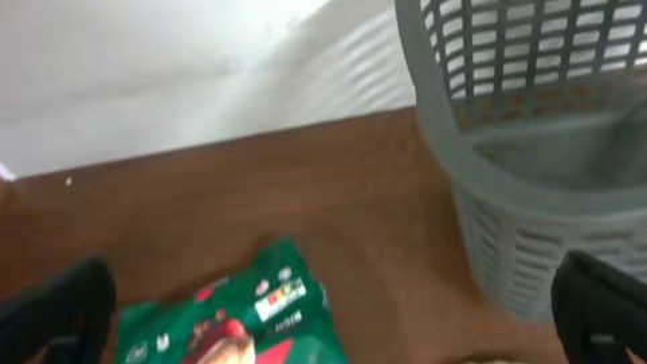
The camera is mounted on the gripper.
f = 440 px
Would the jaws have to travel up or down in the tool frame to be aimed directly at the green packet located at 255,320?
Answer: Down
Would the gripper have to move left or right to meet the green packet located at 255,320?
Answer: Left
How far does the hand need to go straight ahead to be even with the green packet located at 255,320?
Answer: About 0.204m
